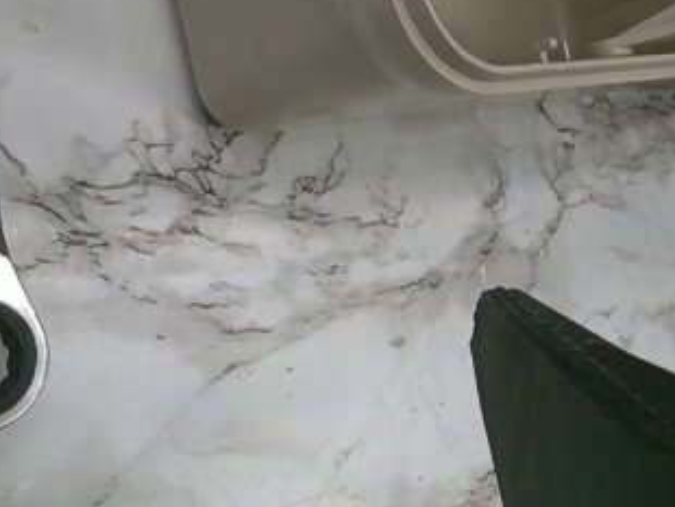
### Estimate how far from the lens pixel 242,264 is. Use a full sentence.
The camera sees pixel 242,264 at a depth of 261 millimetres.

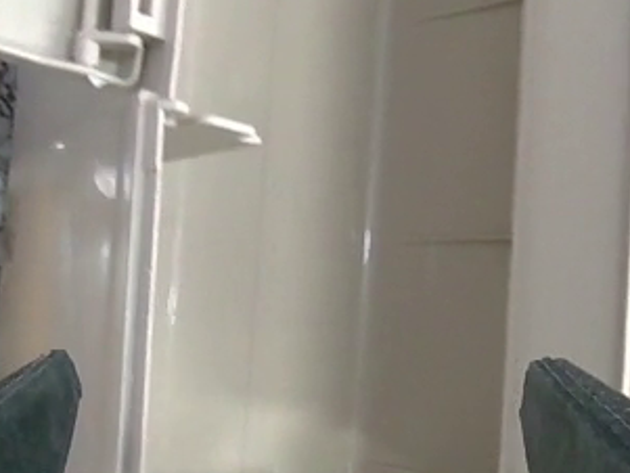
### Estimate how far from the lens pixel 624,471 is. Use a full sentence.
The camera sees pixel 624,471 at a depth of 96 millimetres.

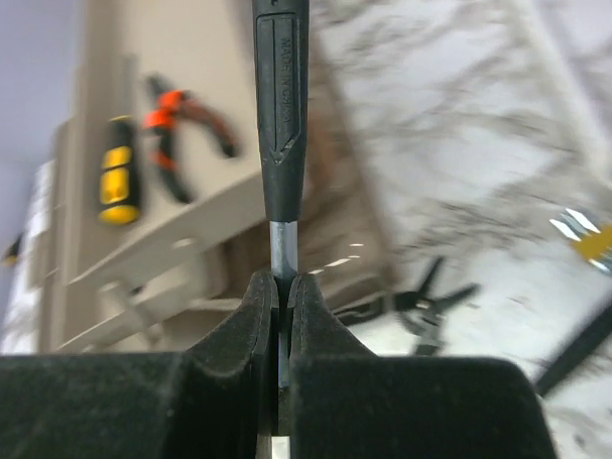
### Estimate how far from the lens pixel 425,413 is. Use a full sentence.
The camera sees pixel 425,413 at a depth of 30 millimetres.

